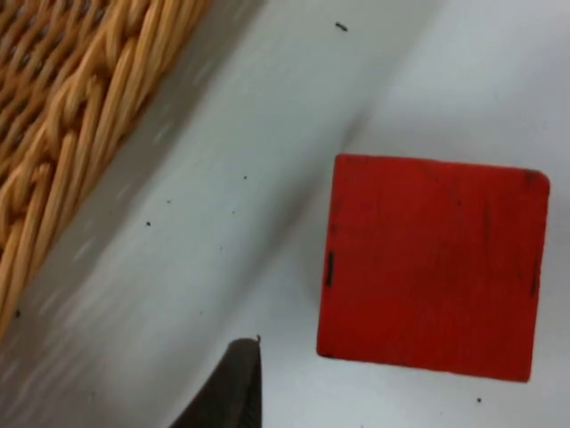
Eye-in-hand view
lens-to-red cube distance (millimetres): 125
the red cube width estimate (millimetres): 48
